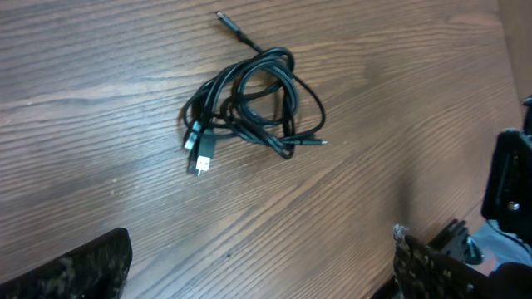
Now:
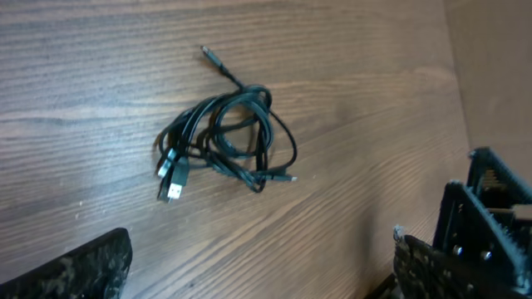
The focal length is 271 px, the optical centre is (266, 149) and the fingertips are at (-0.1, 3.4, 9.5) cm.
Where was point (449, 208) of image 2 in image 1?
[502, 163]
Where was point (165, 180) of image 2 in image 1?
[192, 154]
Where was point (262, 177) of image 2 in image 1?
[290, 142]
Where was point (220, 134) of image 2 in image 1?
[244, 104]
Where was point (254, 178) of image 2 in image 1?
[283, 143]
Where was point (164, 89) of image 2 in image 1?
[182, 61]
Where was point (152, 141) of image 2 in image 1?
[176, 115]
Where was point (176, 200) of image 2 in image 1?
[206, 173]
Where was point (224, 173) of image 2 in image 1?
[251, 141]
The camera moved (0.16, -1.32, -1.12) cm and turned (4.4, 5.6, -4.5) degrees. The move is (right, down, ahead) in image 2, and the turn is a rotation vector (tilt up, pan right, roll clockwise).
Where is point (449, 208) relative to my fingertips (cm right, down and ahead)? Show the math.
In image 1: (502, 163)
Lens distortion: small, but the point shifts too little to triangulate reliably
Depth ≈ 25.1 cm
Right of the camera ≈ 17.1 cm
Down from the camera ≈ 5.5 cm
From the fingertips = (right, down, depth) − fingertips = (17.1, 5.5, 25.1) − (-0.1, 3.4, 9.5) = (17.2, 2.1, 15.6) cm
If I closed now, would that point be between the fingertips? no
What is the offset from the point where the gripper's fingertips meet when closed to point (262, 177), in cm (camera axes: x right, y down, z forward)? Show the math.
In image 1: (290, 142)
Lens distortion: small
Without the rotation = (290, 142) rotated by (-4.4, -5.6, 4.5) degrees = (263, 164)
Parallax in y = 164 − 177 = -13 px
Pixels from centre = 164 − 149 = 15 px
Depth = (focal length × move down − pixels from centre × move ahead) / parallax = (271 × (-1.32) − 15 × (-1.12)) / (-13) = (-357.72 − (-16.8)) / (-13) = -340.92 / (-13) = 26.2 cm
Right of the camera = (x − centre x) × depth / focal length = (262 − 266) × 26.2 / 271 = -0.4 cm
Down from the camera = (y − centre y) × depth / focal length = (177 − 149) × 26.2 / 271 = 2.7 cm
From the fingertips = (right, down, depth) − fingertips = (-0.4, 2.7, 26.2) − (-0.1, 3.4, 9.5) = (-0.3, -0.7, 16.7) cm
If I closed now, would that point be between the fingertips? no
